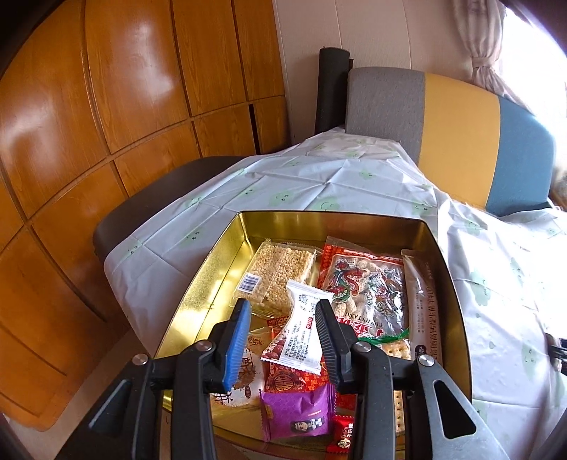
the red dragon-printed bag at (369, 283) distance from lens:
22.5 centimetres.
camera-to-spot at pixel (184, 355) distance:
6.8 centimetres.
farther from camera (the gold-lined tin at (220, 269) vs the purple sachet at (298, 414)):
The gold-lined tin.
